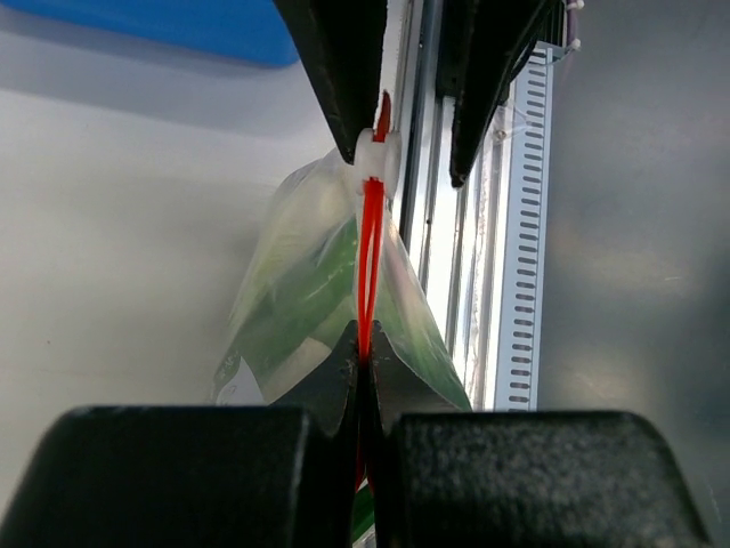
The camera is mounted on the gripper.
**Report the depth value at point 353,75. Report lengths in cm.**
roughly 10.0 centimeters

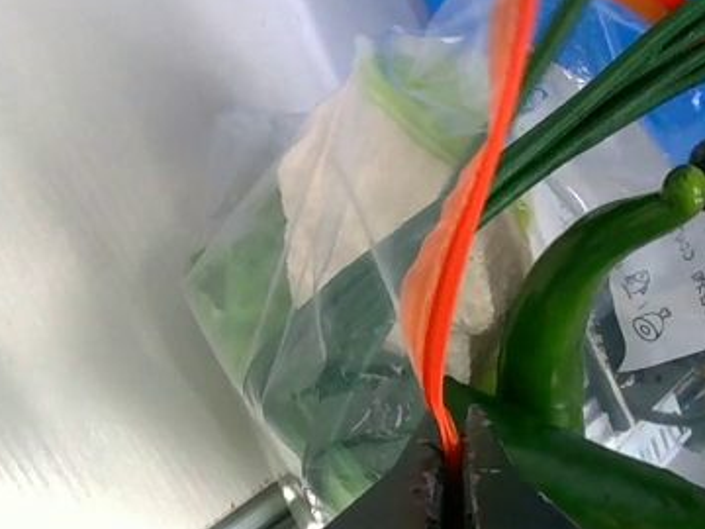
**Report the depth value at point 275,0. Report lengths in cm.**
roughly 36.8 centimeters

